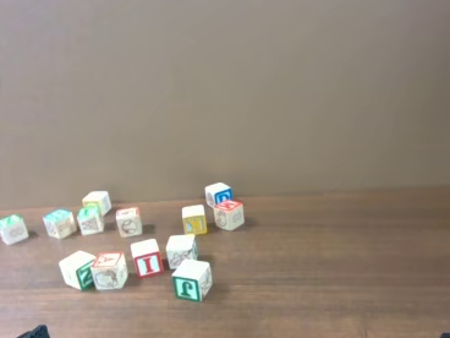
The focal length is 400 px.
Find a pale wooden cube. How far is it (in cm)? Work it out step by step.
Location: (108, 268)
Opposite edges: (107, 252), (111, 287)
Size in pixels = √((111 − 107)² + (287 − 252)²) = 35 px
Real size ≈ 4.0 cm
Depth = focal length × real size ÷ size in pixels = 400 × 4.0 ÷ 35 = 45.7 cm
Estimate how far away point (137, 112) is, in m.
0.599
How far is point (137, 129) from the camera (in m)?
0.610
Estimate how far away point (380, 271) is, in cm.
42.6
